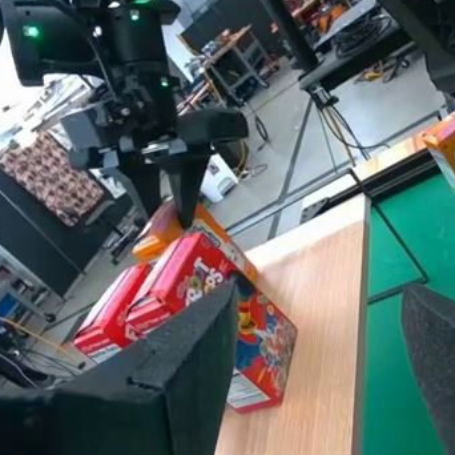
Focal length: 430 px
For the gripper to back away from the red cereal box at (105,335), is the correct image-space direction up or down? up
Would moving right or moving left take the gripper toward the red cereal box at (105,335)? left
